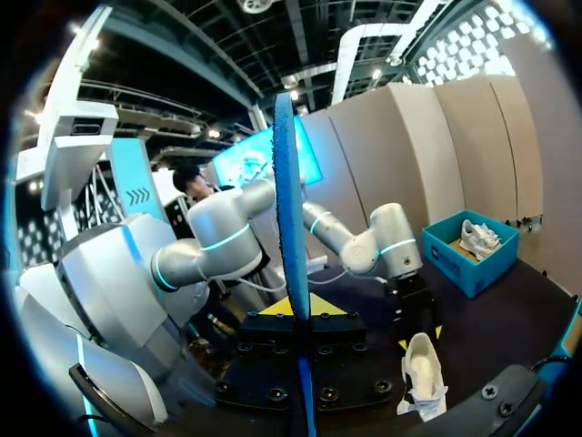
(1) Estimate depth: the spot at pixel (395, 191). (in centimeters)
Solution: 174 cm
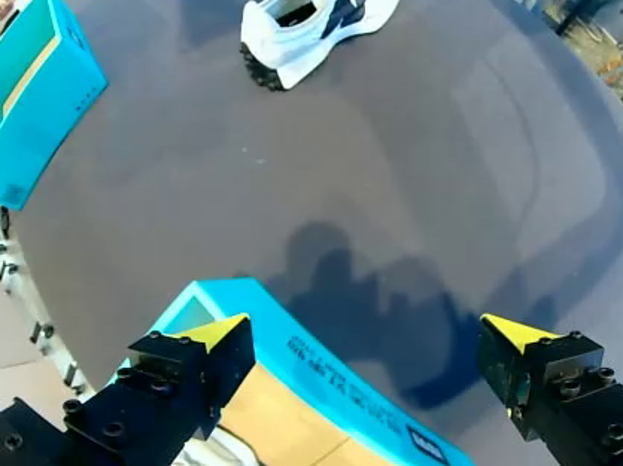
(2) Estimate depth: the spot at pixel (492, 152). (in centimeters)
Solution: 35 cm
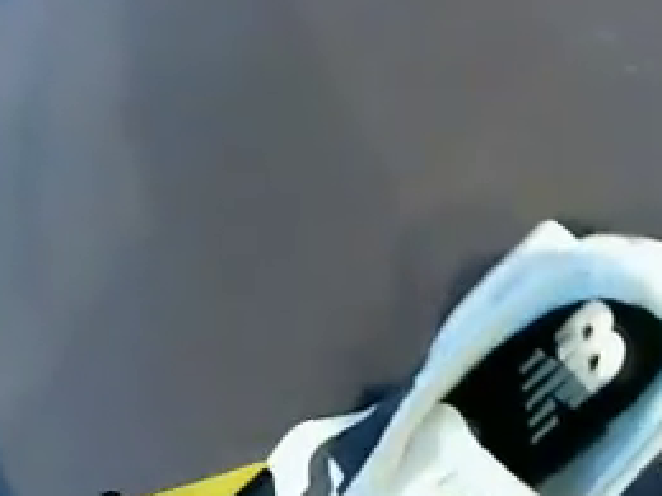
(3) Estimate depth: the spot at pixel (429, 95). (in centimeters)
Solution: 25 cm
